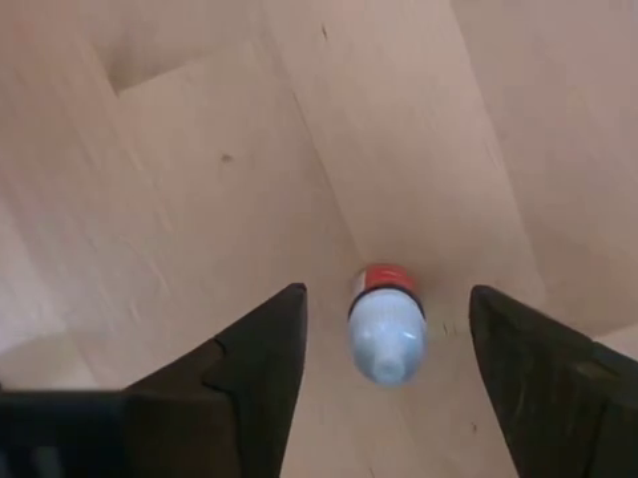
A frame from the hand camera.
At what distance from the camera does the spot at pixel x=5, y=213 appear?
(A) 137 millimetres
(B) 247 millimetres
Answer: (A)
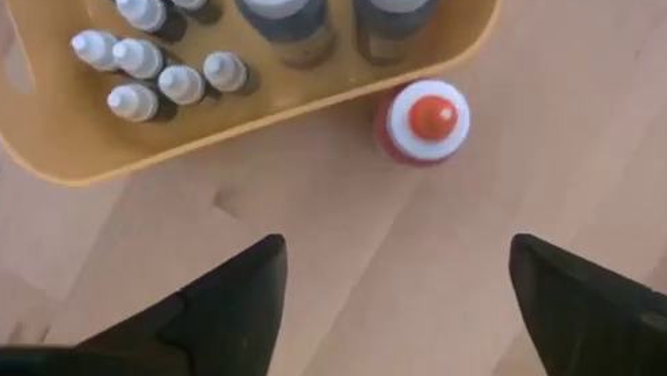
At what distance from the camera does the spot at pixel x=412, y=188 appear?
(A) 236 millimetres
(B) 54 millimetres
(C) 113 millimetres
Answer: (A)
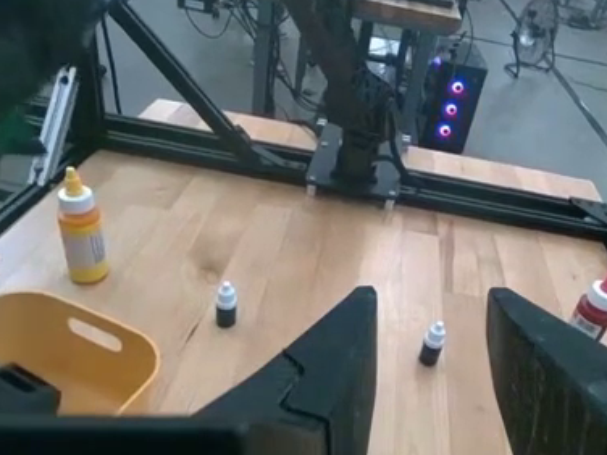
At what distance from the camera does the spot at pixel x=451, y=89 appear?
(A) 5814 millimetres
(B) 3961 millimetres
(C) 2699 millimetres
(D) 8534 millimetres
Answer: (C)
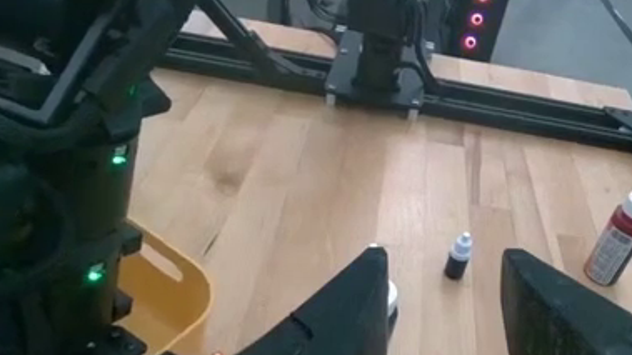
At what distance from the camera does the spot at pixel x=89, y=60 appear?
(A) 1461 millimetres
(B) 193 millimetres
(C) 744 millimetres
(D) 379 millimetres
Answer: (B)
